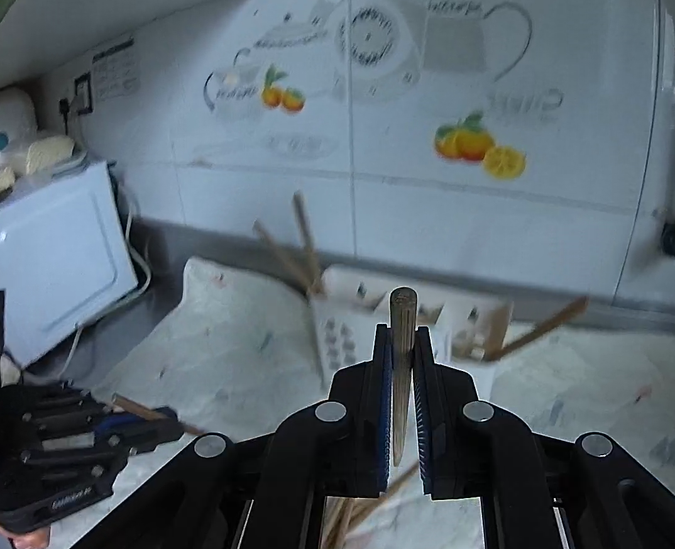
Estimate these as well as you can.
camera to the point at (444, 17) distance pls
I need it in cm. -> 31.3 centimeters
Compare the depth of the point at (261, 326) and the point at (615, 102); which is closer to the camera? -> the point at (615, 102)
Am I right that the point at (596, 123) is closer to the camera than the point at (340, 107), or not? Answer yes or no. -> yes
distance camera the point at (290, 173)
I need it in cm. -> 48.8 centimeters
